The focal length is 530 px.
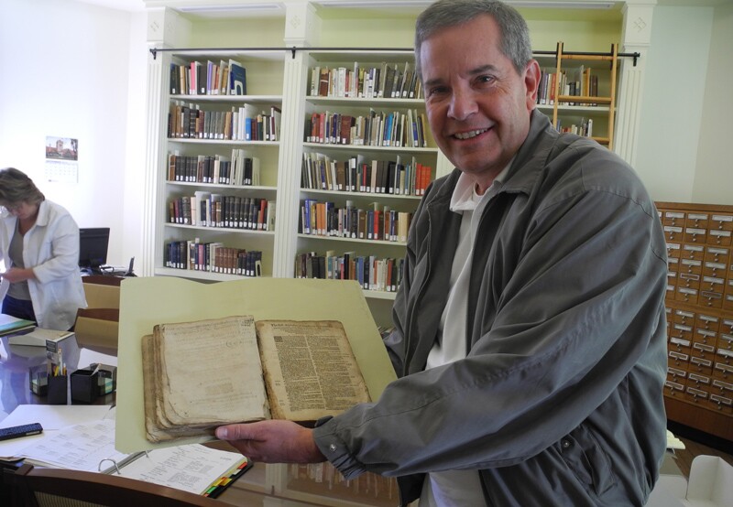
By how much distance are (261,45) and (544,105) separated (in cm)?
262

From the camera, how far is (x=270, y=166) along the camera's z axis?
4945 mm

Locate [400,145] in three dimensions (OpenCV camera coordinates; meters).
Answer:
(0.28, -0.88, 4.33)

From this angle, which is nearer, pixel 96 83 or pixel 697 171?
pixel 697 171

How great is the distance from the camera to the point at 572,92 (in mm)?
4109

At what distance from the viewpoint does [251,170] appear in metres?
4.75

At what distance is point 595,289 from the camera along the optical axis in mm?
712

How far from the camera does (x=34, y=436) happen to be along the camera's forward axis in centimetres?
152

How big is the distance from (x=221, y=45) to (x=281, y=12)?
765mm

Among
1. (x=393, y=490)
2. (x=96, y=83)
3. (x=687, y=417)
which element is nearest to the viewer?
(x=393, y=490)

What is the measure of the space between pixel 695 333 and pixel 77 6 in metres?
6.64

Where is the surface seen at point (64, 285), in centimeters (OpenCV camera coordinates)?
(-178, 19, 314)

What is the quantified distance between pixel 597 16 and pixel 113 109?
509 centimetres

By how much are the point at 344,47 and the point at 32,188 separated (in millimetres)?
2571

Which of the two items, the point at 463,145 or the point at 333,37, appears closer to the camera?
the point at 463,145

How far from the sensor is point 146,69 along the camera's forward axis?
6.05 meters

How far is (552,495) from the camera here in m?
0.77

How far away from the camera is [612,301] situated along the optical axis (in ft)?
2.31

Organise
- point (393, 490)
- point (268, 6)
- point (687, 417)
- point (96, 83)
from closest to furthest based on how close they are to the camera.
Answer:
1. point (393, 490)
2. point (687, 417)
3. point (268, 6)
4. point (96, 83)

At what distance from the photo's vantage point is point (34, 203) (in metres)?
3.18

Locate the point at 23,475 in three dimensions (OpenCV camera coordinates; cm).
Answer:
(-61, 39, 94)

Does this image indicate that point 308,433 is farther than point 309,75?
No

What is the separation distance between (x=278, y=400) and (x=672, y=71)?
180 inches
